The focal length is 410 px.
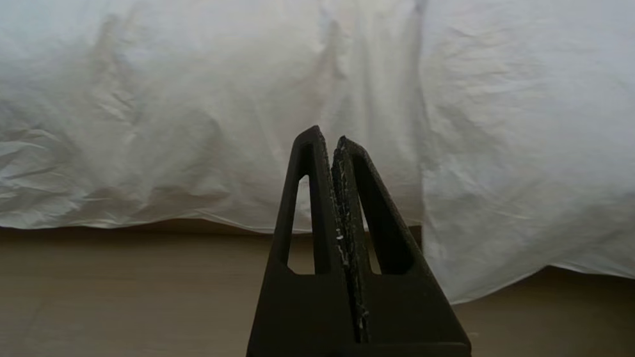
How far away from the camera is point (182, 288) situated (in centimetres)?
89.2

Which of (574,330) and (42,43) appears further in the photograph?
(574,330)

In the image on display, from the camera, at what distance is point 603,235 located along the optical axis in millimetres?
524

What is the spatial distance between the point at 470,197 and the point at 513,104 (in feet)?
0.408

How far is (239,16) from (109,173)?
317 millimetres

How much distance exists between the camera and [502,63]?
49.0 cm

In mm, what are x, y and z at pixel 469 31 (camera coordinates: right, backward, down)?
(180, -497, -175)

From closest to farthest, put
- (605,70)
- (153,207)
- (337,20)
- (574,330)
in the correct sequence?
(605,70) → (337,20) → (153,207) → (574,330)

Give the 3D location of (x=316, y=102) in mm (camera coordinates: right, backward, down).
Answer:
(-2, -571, -104)

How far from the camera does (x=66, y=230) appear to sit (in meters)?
0.986

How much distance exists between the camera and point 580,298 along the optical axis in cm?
89.0

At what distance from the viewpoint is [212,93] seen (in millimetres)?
559

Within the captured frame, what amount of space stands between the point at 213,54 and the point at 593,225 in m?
0.521

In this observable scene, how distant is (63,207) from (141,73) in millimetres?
311

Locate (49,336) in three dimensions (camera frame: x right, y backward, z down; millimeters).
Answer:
(-535, -816, 316)

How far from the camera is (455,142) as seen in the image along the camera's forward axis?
0.528 meters

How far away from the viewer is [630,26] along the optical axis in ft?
1.538

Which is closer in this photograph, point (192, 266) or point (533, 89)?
point (533, 89)

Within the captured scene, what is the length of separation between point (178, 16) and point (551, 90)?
1.566 feet

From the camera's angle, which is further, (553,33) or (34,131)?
(34,131)

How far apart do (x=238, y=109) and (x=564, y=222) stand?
1.424 ft

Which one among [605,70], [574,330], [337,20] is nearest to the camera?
[605,70]

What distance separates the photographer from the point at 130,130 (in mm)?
603
